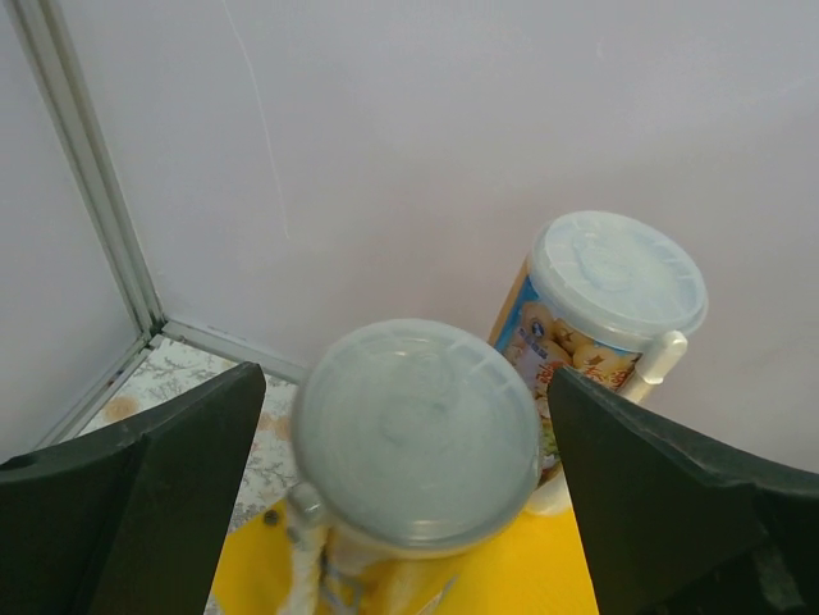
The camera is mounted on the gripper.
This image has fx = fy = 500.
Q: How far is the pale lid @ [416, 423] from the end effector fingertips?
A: 2.6 cm, roughly.
